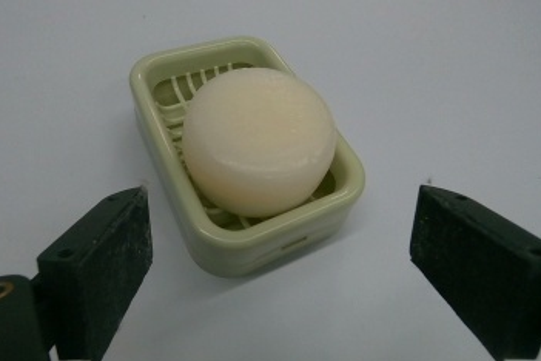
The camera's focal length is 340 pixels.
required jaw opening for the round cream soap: 65 mm.
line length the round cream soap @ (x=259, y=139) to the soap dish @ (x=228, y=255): 49 mm.
